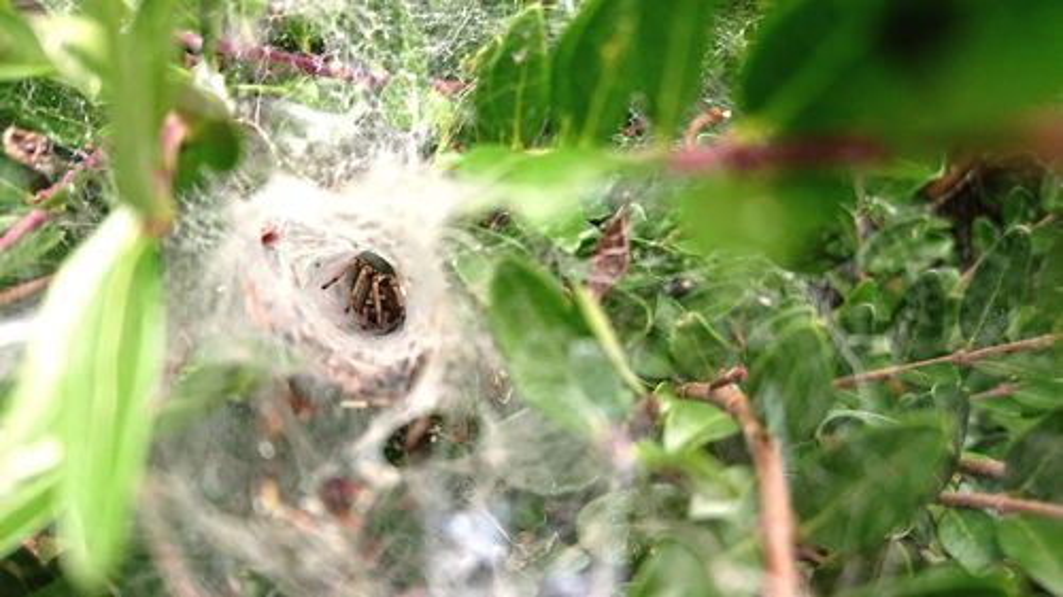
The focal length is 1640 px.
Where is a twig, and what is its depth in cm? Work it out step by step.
Position in the image: (288, 60)
Edge pixels: (177, 37), (387, 79)
Span in pixels = sqrt((387 - 177)^2 + (79 - 37)^2) = 214 px
Actual span: about 4.1 cm
Depth = focal length * actual span / span in pixels = 1640 * 4.1 / 214 = 31.4 cm
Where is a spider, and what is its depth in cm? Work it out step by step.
Position in the image: (373, 294)
Edge pixels: (356, 256), (392, 330)
Span in pixels = sqrt((392 - 356)^2 + (330 - 256)^2) = 82 px
Actual span: about 1.6 cm
Depth = focal length * actual span / span in pixels = 1640 * 1.6 / 82 = 32.0 cm
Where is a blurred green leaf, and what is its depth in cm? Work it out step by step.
Position in the image: (109, 398)
Edge pixels: (88, 585), (130, 215)
Span in pixels = sqrt((130 - 88)^2 + (585 - 215)^2) = 372 px
Actual span: about 4.6 cm
Depth = focal length * actual span / span in pixels = 1640 * 4.6 / 372 = 20.3 cm
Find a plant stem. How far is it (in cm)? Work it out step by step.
Position in the image: (777, 156)
Edge pixels: (670, 160), (883, 151)
Span in pixels = sqrt((883 - 670)^2 + (160 - 151)^2) = 213 px
Actual span: about 2.5 cm
Depth = focal length * actual span / span in pixels = 1640 * 2.5 / 213 = 19.2 cm
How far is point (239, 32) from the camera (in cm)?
30.5
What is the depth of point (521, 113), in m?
0.24
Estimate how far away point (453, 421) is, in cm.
28.2
